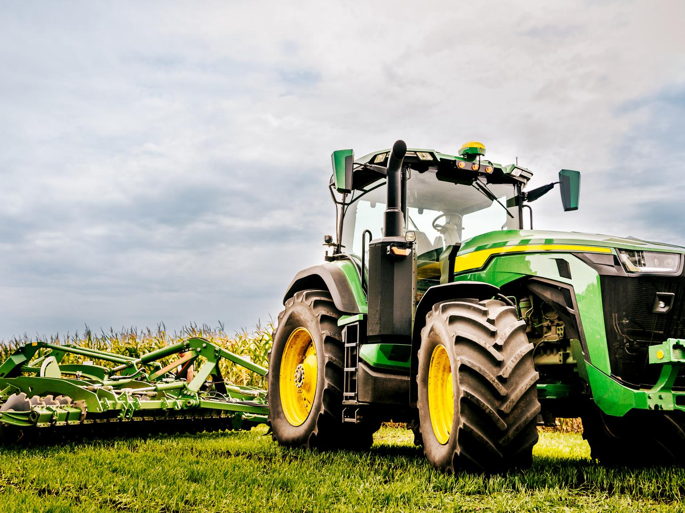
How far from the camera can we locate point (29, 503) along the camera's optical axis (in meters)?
4.67

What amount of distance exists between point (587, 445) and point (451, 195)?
339 cm

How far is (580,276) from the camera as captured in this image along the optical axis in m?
5.41

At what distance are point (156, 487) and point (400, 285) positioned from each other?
2.39 metres

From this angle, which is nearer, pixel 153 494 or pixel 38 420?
pixel 153 494

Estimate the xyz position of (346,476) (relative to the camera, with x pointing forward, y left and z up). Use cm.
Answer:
(547, -3, -162)

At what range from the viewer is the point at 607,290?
17.7 ft

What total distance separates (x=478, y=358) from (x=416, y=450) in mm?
2865

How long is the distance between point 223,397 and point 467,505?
16.4 feet

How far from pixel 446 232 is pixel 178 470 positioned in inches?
125

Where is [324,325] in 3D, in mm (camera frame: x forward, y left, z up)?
(7046, 166, -653)

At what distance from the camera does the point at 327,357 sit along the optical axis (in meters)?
6.84

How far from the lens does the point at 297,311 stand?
7.59m

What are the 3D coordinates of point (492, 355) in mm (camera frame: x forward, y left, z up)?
(4779, -963, -636)

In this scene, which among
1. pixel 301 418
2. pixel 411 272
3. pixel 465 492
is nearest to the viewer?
pixel 465 492

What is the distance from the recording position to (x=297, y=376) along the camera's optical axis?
24.5 ft

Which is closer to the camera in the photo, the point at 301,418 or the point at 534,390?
the point at 534,390

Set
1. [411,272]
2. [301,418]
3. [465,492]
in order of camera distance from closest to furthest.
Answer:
[465,492], [411,272], [301,418]

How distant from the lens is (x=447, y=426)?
5.45 metres

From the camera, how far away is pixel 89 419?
23.7 ft

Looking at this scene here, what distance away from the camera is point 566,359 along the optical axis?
554 centimetres

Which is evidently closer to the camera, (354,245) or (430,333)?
(430,333)

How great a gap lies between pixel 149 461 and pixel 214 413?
2.23m
